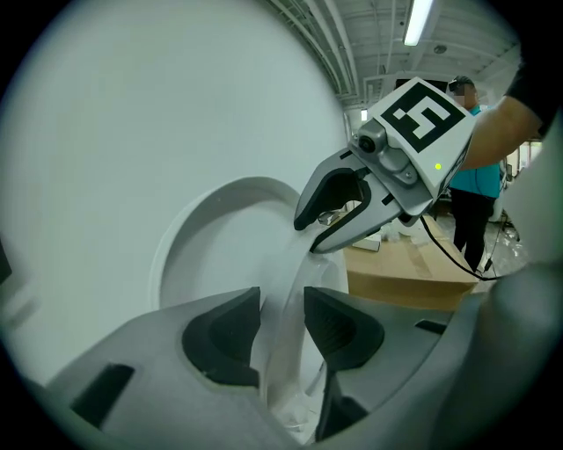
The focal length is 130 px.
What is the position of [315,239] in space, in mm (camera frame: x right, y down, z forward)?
(36, 18, 140)

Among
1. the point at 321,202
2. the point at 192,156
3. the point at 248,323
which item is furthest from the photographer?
the point at 192,156

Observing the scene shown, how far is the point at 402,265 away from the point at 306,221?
18.21 inches

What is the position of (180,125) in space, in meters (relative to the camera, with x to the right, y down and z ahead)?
(-0.212, -0.207, 0.203)

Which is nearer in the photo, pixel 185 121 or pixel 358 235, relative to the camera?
pixel 358 235

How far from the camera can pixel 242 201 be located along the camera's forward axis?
6.90 inches

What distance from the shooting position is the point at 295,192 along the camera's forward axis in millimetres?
239

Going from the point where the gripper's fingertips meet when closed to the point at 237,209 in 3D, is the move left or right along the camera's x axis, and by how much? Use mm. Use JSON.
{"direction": "left", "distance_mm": 67}

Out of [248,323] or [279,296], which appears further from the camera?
[279,296]

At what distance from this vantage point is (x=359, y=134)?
0.323 feet

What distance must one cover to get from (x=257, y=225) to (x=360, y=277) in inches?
15.08

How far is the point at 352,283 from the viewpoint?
39.6 cm

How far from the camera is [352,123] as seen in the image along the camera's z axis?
3141mm

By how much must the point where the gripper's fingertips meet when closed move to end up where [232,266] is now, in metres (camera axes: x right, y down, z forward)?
(-0.069, 0.002, 0.048)

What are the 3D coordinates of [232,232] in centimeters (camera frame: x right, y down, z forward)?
(-6.2, 1.2, 16.4)

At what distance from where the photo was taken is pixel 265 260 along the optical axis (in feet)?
0.678

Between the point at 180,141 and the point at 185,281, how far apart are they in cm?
27.7

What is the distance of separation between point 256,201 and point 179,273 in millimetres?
138

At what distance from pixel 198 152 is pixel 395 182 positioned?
1.149ft

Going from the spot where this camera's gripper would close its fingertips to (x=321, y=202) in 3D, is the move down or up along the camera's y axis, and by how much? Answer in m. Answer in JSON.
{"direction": "up", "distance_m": 0.078}

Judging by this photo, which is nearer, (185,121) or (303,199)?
(303,199)

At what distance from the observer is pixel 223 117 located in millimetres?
288

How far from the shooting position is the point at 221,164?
1.002 ft

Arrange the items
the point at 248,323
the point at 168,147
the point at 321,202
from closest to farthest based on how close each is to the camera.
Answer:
1. the point at 248,323
2. the point at 321,202
3. the point at 168,147

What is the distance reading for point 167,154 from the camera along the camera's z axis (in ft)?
0.635

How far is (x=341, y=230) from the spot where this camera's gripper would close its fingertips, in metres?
0.070

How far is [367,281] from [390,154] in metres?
0.416
